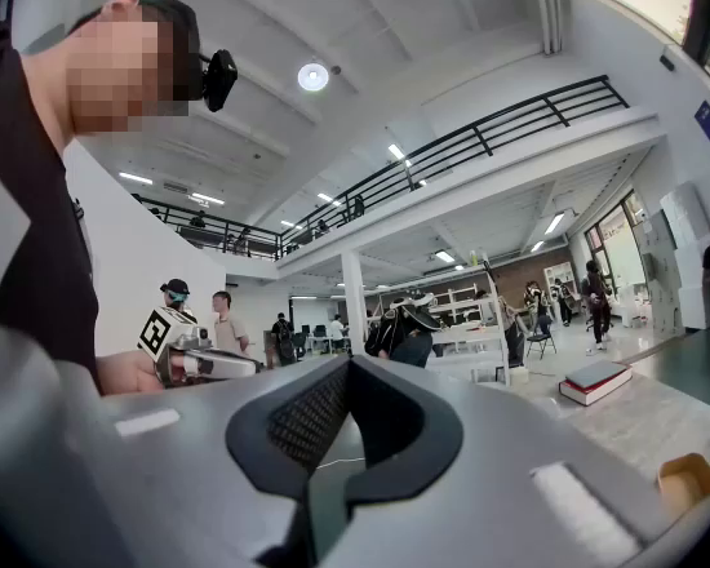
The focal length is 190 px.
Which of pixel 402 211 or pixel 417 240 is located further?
pixel 417 240

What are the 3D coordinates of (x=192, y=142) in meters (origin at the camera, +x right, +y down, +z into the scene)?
(-4.368, -3.630, 3.432)

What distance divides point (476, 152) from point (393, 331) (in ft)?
8.843

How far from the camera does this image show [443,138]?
232.6 cm

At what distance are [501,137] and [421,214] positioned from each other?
168.0 centimetres

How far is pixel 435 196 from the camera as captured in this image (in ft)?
7.635

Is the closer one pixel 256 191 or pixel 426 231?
pixel 426 231

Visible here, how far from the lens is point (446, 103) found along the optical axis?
2391mm

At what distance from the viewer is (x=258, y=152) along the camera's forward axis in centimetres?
438.3

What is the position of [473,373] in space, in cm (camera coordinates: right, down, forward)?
(202.7, 159.8, 297.9)

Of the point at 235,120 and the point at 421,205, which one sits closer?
the point at 421,205

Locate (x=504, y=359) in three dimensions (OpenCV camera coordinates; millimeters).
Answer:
(1729, 926, 1914)

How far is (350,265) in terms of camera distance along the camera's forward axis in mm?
3262

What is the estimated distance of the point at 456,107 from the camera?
89.99 inches

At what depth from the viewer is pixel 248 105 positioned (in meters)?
3.027

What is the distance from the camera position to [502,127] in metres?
1.829

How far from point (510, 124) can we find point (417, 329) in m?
3.091

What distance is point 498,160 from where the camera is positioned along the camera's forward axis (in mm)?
1733

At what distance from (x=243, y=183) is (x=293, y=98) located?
3416mm

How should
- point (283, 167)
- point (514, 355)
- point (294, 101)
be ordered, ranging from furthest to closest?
point (283, 167) > point (294, 101) > point (514, 355)

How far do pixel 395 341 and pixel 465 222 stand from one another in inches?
104.63

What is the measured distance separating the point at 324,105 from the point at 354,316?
4876mm

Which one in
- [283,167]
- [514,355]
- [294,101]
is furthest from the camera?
[283,167]
